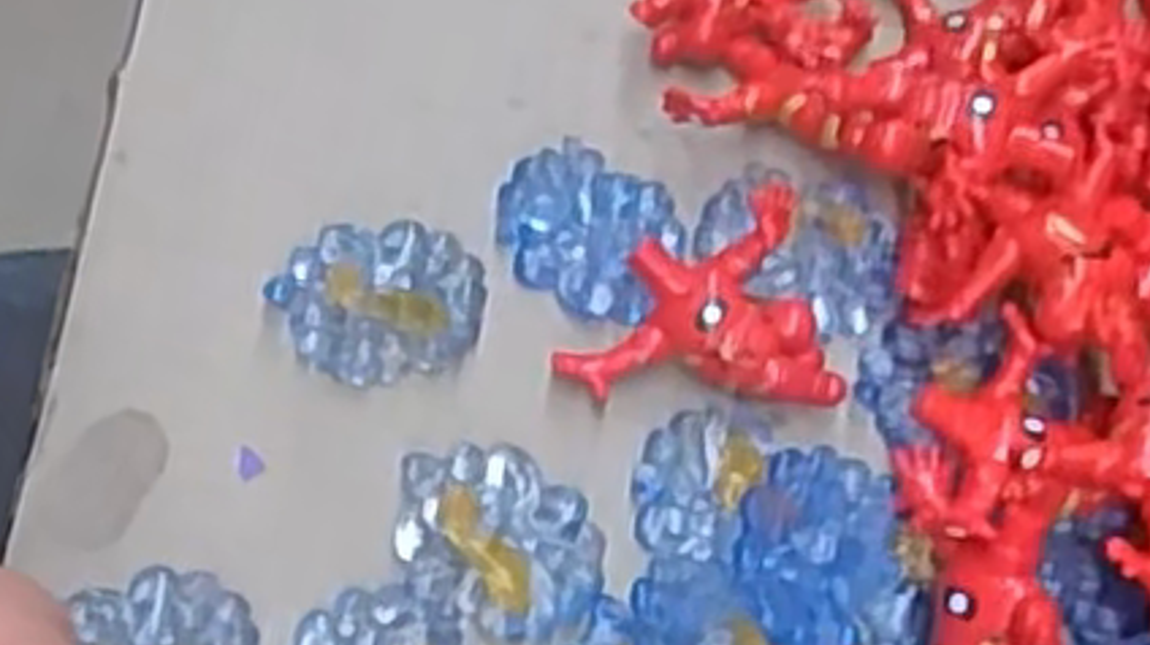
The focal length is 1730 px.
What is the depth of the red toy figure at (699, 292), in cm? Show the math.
Edges: (554, 372), (842, 372)
Actual size: about 5.1 cm
Apparent size = 842 - 554 = 288 px
Depth = focal length * actual size / apparent size = 1730 * 5.1 / 288 = 30.6 cm
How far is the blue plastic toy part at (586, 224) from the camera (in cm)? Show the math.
Edges: (519, 160), (675, 236)
Actual size: about 3.2 cm
Apparent size = sqrt((675 - 519)^2 + (236 - 160)^2) = 174 px
Depth = focal length * actual size / apparent size = 1730 * 3.2 / 174 = 31.8 cm
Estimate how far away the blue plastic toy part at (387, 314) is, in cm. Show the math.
Edges: (262, 298), (485, 298)
Actual size: about 4.1 cm
Apparent size = 485 - 262 = 223 px
Depth = focal length * actual size / apparent size = 1730 * 4.1 / 223 = 31.8 cm
